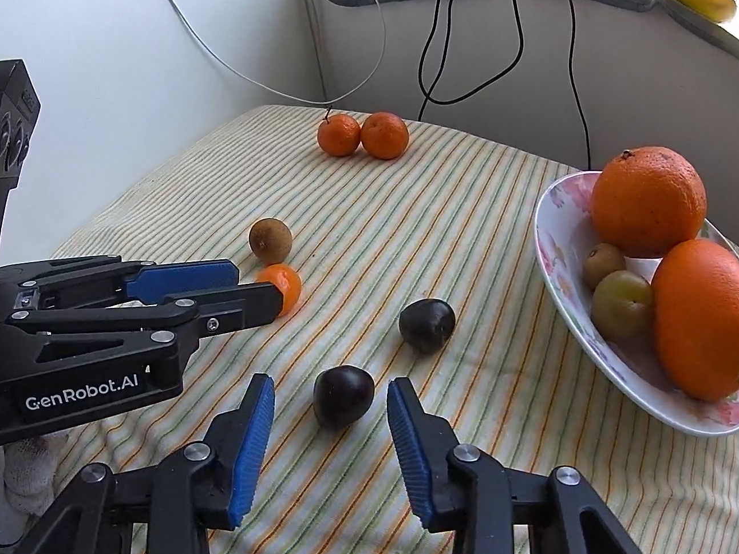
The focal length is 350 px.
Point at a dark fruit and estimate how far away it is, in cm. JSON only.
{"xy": [345, 390], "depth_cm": 12.5}
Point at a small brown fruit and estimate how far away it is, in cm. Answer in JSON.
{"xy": [268, 235], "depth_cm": 19.6}
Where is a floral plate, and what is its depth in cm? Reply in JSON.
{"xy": [564, 233], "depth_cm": 15.5}
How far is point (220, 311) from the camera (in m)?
0.128
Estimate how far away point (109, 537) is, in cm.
5.1
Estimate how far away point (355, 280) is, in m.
0.187
